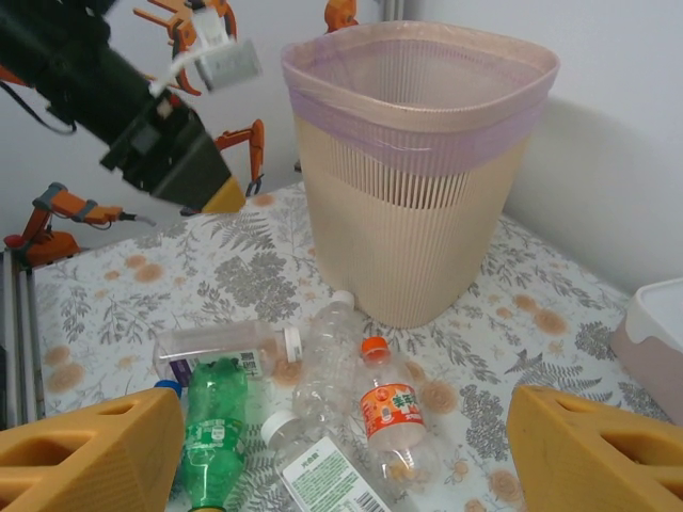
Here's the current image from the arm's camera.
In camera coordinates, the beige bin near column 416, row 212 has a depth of 0.407 m.
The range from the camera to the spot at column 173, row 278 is 0.618 m.
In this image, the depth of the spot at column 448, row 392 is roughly 0.475 m.
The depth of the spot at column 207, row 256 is 0.654 m.
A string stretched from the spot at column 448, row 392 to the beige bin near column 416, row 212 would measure 0.214 m.
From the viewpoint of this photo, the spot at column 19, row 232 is 0.666 m away.
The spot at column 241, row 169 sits 0.820 m from the camera.
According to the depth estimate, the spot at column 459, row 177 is 0.383 m from the camera.
